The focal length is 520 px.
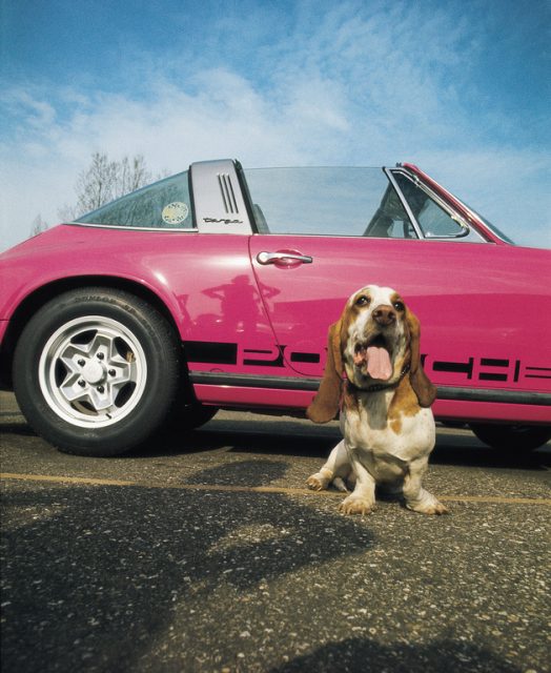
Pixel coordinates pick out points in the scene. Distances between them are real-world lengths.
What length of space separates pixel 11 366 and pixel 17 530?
65.9 inches

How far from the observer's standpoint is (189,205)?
9.75 feet

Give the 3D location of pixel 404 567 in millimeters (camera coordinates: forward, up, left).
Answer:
(1442, -644, -359)

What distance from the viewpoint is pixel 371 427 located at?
1.97 metres

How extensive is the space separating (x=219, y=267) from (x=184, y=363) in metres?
0.56

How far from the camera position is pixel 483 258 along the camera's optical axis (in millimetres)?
2693

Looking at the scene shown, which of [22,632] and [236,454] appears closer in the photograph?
[22,632]

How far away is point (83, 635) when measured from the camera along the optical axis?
3.36 ft

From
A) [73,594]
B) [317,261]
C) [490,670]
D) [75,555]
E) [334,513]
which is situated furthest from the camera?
[317,261]

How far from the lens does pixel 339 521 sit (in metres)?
1.84

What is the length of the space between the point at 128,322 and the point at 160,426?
57 cm

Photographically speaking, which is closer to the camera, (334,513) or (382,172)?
(334,513)

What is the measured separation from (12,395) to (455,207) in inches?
262

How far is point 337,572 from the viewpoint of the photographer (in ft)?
4.52

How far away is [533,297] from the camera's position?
2.63m

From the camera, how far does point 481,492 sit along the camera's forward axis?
2.41 metres

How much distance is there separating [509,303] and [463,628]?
73.8 inches

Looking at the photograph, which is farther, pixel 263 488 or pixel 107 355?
pixel 107 355

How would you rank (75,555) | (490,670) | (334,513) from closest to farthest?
(490,670) → (75,555) → (334,513)

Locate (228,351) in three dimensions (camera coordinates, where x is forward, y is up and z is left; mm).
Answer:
(2744, -81, 248)

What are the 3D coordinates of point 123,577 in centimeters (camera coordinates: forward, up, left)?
(129, -60, 38)

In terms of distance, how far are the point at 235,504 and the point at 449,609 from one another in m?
0.95

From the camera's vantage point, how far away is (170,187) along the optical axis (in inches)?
122
